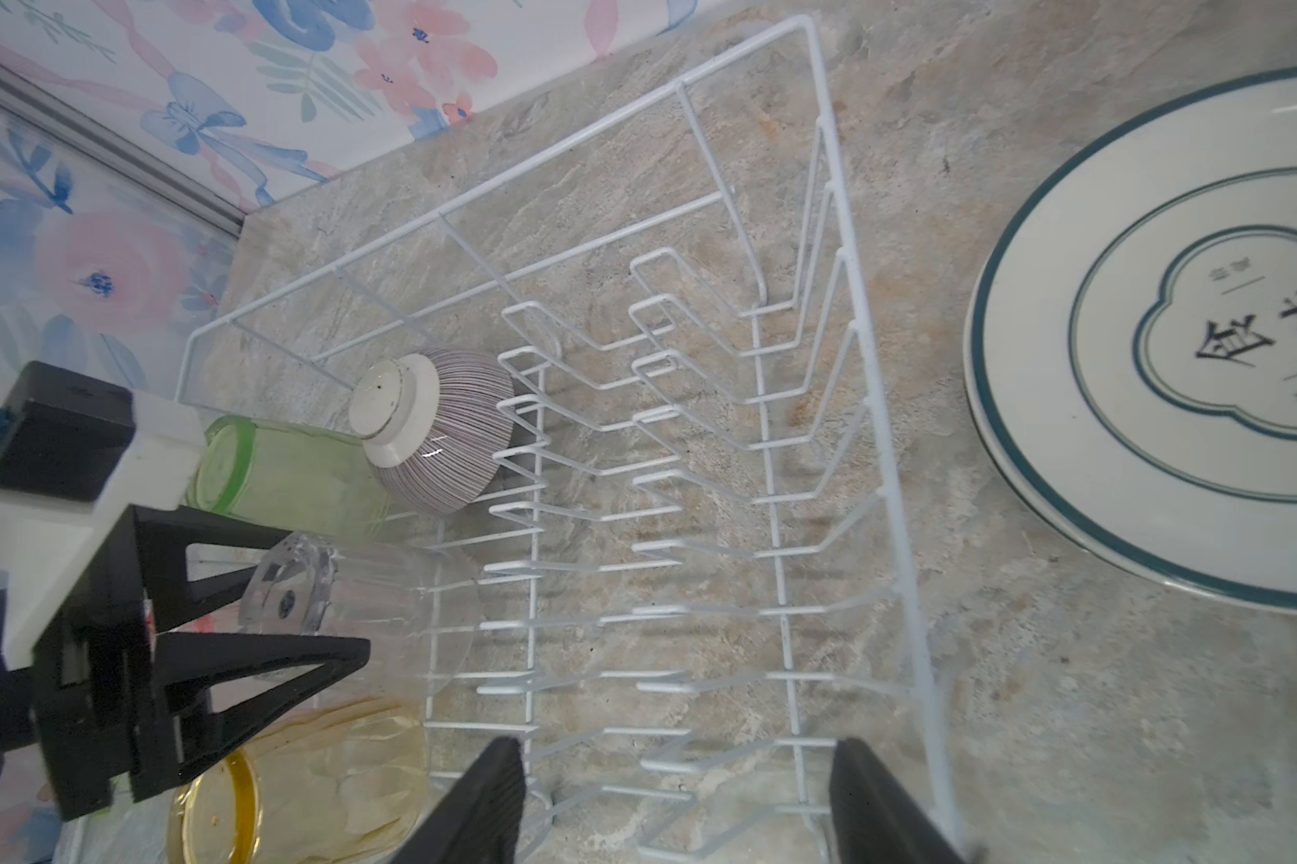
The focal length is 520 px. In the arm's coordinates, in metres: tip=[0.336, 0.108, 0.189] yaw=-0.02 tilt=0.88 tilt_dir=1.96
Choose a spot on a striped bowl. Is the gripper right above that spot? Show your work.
Striped bowl: at (444, 430)
Spot straight below the gripper: (832, 693)
Gap right in the picture ≈ -0.201 m
Gap up in the picture ≈ 0.137 m
Picture right, in the arm's axes = (cos(yaw), sin(yaw)) = (cos(-0.02), sin(-0.02)) = (1.000, -0.020)
Picture up, in the arm's axes = (-sin(yaw), cos(yaw)) = (0.020, 1.000)
Move = gap right × picture right + gap up × picture up = -0.201 × (1.000, -0.020) + 0.137 × (0.020, 1.000) = (-0.198, 0.141) m
New position = tip + move = (0.336, 0.108) + (-0.198, 0.141) = (0.138, 0.249) m
Length of the move = √((-0.198)² + 0.141²) = 0.243 m
Lined up (within 0.02 m)? 0.243 ≥ 0.02, so no
